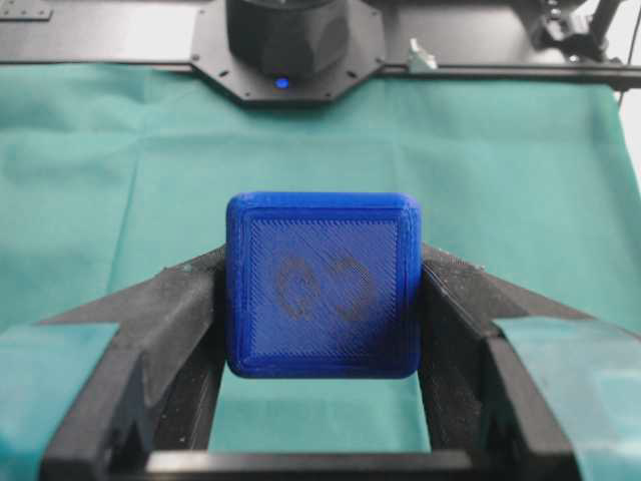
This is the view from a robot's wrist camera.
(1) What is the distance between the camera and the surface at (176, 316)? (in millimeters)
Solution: Roughly 112 mm from the viewpoint.
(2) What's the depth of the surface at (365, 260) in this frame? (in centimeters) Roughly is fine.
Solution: Close to 14 cm.
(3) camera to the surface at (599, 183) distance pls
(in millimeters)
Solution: Around 582 mm.
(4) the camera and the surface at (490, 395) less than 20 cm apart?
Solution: yes
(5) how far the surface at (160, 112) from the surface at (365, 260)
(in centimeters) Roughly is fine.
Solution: It comes to 52 cm.
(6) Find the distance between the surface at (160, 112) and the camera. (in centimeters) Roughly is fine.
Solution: It's roughly 62 cm from the lens.
